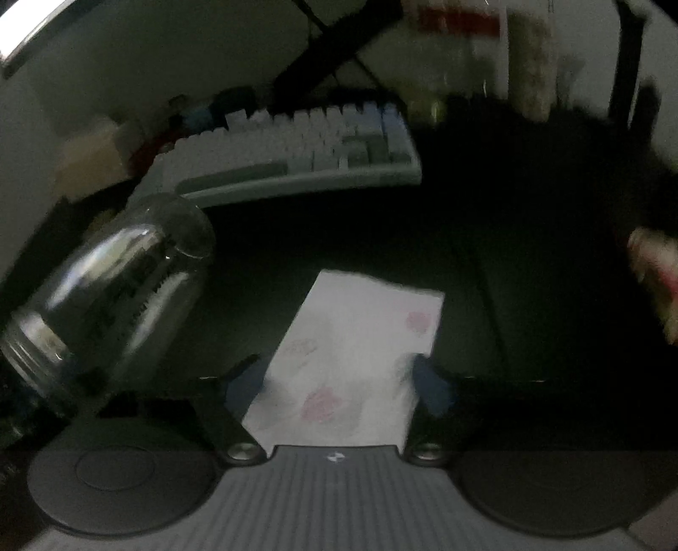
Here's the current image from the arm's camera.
shallower of the surface at (207, 75) and the surface at (533, 310) ... surface at (533, 310)
the surface at (362, 360) depth estimate (centimeters) ... 16.3
extra camera distance the surface at (238, 27) compared to the surface at (353, 290) (centimeters) ... 16.3
the surface at (435, 107) compared to the surface at (265, 412), nearer ... surface at (265, 412)
